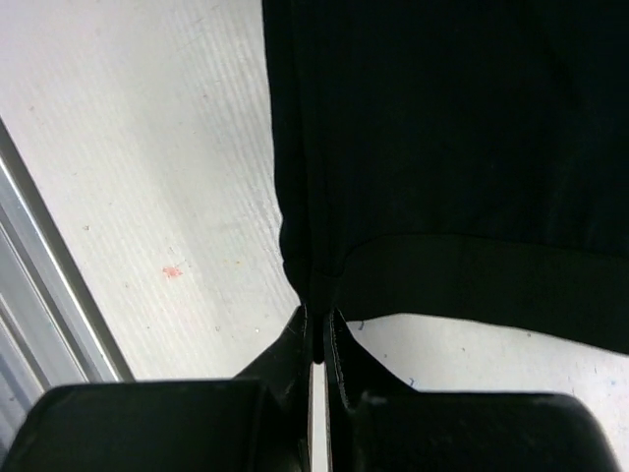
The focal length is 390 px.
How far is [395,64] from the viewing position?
0.494 feet

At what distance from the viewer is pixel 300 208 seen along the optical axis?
0.171 m

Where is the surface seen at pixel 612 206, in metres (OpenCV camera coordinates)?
(0.116, -0.014, 0.153)

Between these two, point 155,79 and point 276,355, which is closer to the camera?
point 276,355

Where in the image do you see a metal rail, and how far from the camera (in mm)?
[40, 256], 195 mm

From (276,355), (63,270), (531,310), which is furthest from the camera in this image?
(63,270)

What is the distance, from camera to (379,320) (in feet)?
0.605

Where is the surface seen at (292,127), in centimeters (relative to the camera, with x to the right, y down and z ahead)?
(-1.3, -4.8, 16.3)

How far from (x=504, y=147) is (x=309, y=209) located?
8.4 centimetres

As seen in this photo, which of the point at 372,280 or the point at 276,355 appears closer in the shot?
the point at 276,355

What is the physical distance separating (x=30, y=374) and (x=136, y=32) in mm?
189

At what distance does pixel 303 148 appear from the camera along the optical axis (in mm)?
164

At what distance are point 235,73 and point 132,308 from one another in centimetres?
12.8

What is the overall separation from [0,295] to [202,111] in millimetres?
149

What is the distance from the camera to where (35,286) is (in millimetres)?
199

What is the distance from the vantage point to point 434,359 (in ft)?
0.614

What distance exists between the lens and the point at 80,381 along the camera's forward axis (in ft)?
0.692

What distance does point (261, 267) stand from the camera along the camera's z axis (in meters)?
0.185
